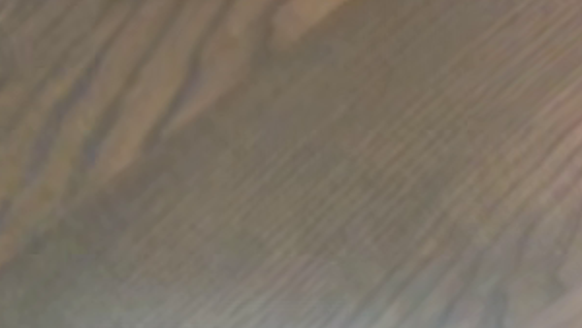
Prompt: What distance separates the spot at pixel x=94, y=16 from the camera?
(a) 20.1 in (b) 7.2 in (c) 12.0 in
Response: c

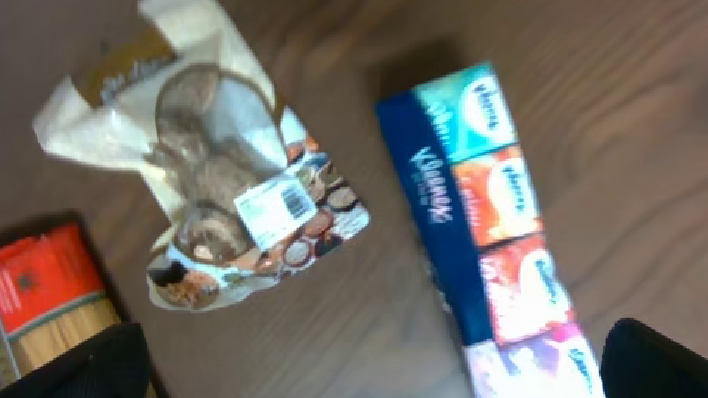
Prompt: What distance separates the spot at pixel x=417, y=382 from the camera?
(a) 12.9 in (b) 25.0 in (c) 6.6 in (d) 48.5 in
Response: a

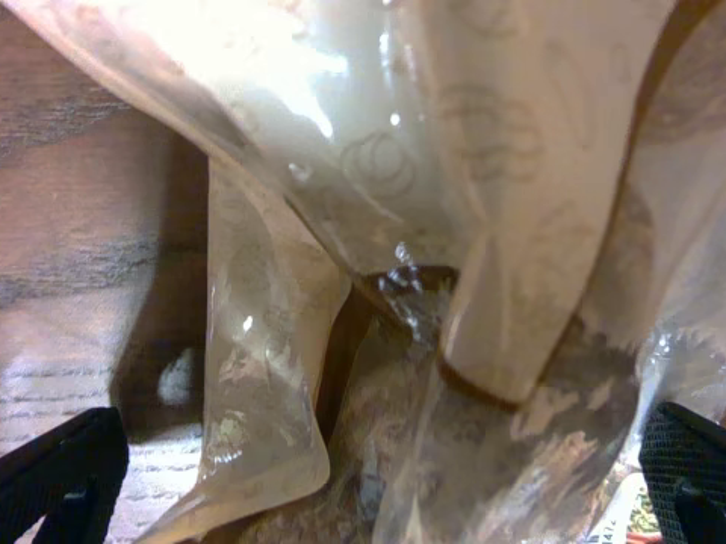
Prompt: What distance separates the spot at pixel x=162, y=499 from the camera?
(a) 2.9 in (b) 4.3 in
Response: b

